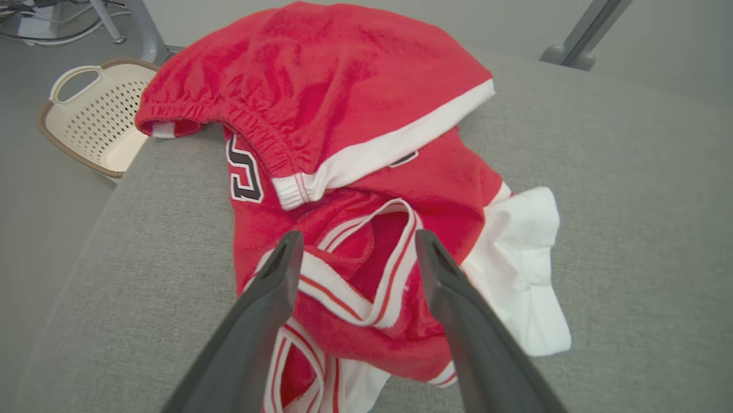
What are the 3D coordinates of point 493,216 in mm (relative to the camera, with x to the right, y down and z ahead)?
(72, -2, 158)

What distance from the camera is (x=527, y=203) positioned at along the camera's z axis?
159 mm

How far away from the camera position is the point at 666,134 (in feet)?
0.891

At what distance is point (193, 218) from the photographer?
7.80 inches

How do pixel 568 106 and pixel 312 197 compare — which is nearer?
pixel 312 197

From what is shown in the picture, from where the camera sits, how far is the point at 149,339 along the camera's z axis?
16.2 cm

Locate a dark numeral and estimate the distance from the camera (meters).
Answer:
(243, 178), 0.188 meters

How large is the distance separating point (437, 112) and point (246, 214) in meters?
0.150

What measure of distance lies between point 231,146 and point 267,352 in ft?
0.531

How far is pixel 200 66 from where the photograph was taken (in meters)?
0.230

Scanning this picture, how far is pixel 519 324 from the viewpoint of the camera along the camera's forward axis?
162 millimetres

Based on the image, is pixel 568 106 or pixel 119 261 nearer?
pixel 119 261

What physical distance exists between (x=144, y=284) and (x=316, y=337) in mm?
134

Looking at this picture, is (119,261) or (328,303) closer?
(328,303)

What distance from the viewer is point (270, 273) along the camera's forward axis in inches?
3.30

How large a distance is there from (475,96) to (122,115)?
2.640 ft

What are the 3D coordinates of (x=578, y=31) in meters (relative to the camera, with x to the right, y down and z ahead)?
(0.426, -0.380, 0.537)

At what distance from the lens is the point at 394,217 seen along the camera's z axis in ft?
0.526
